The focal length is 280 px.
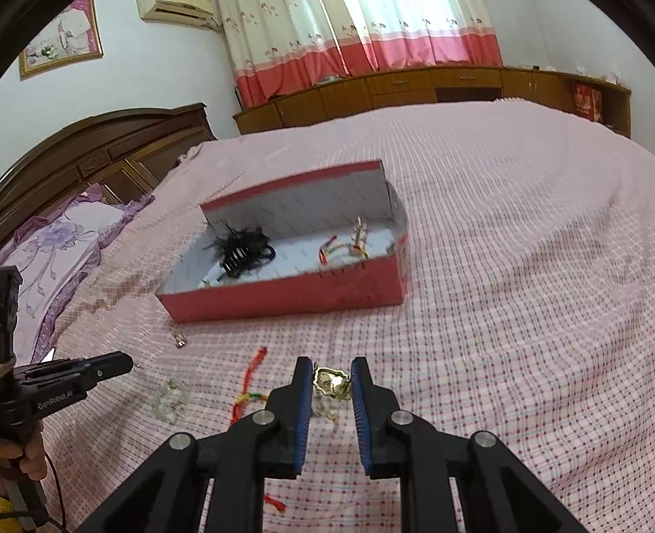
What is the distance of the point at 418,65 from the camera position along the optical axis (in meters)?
1.822

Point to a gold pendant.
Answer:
(334, 382)

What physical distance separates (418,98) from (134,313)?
2.191 m

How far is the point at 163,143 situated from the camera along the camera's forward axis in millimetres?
1190

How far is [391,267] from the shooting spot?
0.208m

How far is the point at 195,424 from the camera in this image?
166mm

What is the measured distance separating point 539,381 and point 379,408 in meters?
0.118

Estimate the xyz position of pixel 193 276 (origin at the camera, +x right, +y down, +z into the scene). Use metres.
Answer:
(-0.180, 0.010, 0.342)

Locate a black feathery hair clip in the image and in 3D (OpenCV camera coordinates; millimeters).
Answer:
(242, 251), at (-105, -20, 334)

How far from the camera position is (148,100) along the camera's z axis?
3.767 ft

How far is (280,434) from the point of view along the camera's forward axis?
6.8cm

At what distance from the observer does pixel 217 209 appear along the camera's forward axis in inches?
14.63

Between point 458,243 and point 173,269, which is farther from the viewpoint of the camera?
point 173,269

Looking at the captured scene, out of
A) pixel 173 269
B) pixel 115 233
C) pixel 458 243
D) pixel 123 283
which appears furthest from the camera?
pixel 115 233

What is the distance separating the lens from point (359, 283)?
21.7cm

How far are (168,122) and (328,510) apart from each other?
1793mm

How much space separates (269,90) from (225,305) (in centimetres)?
236.2

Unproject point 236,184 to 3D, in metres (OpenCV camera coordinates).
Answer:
(-0.244, -0.225, 0.703)

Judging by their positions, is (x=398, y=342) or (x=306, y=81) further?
(x=306, y=81)
